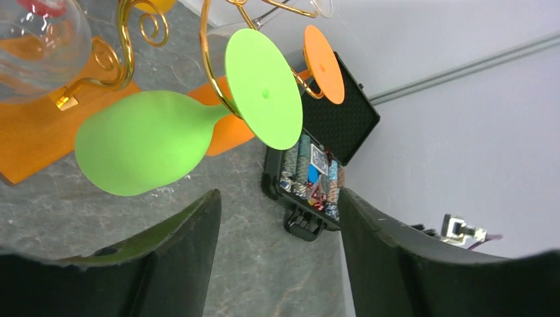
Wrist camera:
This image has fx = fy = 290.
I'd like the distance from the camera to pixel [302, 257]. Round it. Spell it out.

Seventy-four centimetres

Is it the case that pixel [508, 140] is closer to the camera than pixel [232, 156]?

Nope

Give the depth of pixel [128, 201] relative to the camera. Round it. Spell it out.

Forty-two centimetres

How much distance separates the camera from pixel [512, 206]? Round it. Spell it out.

Seventy-one centimetres

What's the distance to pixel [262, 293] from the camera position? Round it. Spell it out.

Sixty centimetres

